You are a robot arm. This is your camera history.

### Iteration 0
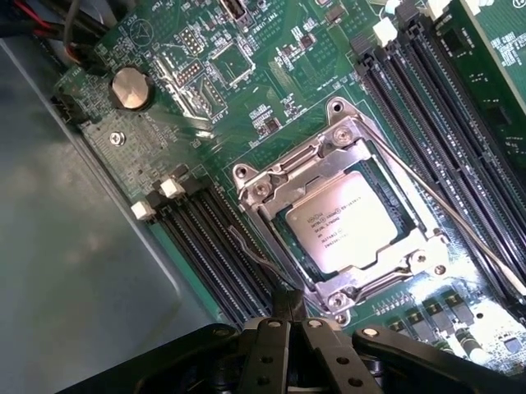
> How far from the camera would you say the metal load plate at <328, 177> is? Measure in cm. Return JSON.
{"answer_cm": 15.1}
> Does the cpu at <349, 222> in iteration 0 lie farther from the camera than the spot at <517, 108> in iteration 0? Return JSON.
{"answer": true}

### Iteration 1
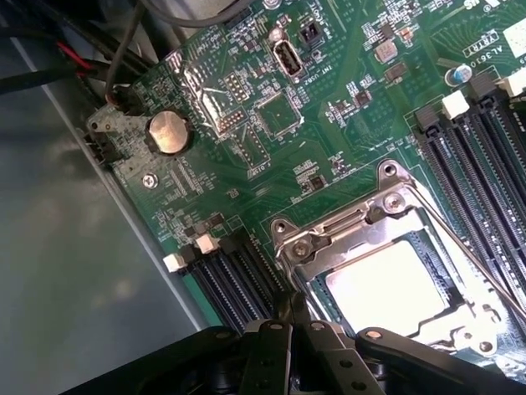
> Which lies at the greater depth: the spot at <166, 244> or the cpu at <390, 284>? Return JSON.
{"answer": "spot at <166, 244>"}

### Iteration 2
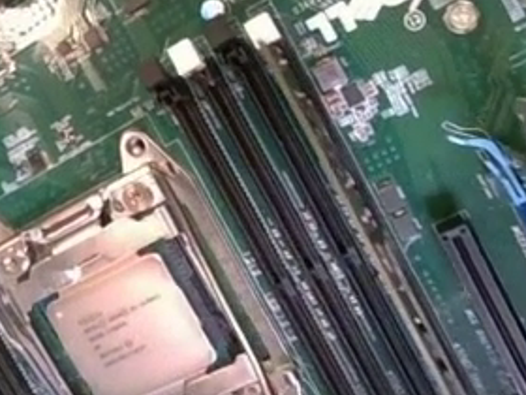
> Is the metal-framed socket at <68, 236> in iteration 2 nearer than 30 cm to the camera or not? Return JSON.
{"answer": true}

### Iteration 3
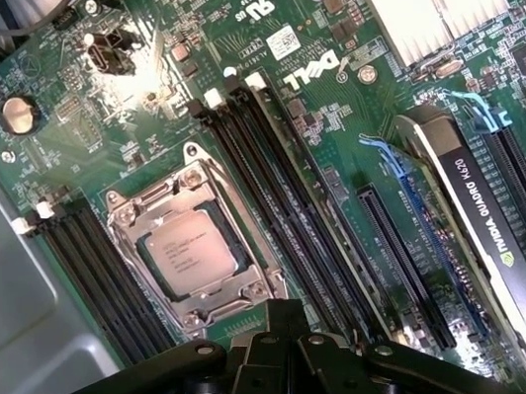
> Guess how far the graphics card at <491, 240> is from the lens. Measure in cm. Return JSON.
{"answer_cm": 11.8}
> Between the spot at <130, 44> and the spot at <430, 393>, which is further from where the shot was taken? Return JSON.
{"answer": "spot at <130, 44>"}
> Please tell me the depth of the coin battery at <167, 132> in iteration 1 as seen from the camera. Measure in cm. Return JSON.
{"answer_cm": 15.6}
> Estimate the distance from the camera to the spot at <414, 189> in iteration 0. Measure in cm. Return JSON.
{"answer_cm": 15.1}
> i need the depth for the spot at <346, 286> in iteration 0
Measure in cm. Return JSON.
{"answer_cm": 16.2}
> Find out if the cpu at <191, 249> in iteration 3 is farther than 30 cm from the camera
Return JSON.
{"answer": false}
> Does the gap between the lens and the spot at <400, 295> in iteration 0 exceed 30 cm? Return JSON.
{"answer": false}
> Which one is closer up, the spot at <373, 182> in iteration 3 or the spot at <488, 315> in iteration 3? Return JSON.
{"answer": "spot at <488, 315> in iteration 3"}
